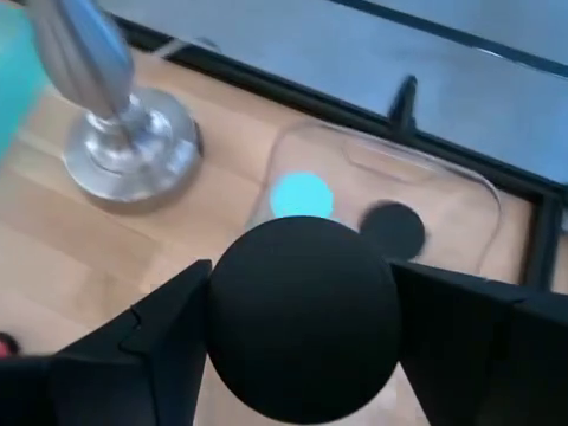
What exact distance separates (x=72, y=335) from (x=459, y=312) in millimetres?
337

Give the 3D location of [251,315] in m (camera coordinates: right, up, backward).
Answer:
(-0.008, -0.023, -0.087)

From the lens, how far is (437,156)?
40.6cm

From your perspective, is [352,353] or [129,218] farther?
[129,218]

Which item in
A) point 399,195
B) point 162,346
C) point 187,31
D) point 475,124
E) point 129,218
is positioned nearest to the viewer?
point 162,346

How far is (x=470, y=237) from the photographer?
1.256ft

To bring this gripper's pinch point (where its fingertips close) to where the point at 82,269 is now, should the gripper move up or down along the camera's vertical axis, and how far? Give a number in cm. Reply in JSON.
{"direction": "down", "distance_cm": 3.3}

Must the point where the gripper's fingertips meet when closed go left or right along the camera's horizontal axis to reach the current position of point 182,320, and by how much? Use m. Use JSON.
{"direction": "left", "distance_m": 0.024}

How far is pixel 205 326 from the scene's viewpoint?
0.294ft

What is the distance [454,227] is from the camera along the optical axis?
385mm

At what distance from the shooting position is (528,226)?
0.391m

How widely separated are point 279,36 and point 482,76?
0.817 metres

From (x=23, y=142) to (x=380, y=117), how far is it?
1.224ft

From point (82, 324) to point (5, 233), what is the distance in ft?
0.392

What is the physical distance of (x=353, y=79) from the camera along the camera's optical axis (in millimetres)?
1508

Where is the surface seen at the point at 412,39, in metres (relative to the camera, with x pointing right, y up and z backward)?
(0.527, 0.715, -1.608)

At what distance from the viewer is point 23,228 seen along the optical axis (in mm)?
349

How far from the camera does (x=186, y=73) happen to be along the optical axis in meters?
0.432

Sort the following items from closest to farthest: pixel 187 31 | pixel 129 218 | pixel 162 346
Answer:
pixel 162 346 → pixel 129 218 → pixel 187 31

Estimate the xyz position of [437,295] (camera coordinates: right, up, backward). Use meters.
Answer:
(0.030, -0.016, -0.077)

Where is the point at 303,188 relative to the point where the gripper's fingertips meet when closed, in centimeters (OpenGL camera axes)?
(0.9, 3.5, -16.6)

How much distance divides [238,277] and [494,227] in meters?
0.370

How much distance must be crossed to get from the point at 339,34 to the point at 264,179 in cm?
141.8

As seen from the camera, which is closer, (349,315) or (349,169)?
(349,315)

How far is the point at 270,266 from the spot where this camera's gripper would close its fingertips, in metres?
0.022

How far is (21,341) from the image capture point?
31.2cm

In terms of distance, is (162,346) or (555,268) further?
(555,268)
